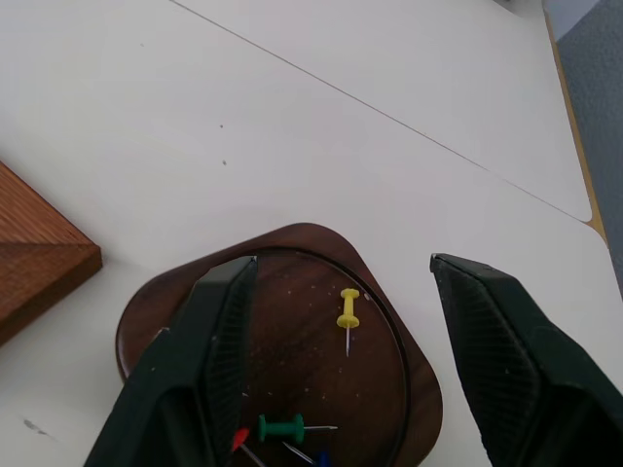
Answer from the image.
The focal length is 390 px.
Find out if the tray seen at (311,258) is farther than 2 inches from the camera yes
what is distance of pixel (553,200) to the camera 10.3 inches
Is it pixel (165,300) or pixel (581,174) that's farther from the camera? pixel (581,174)
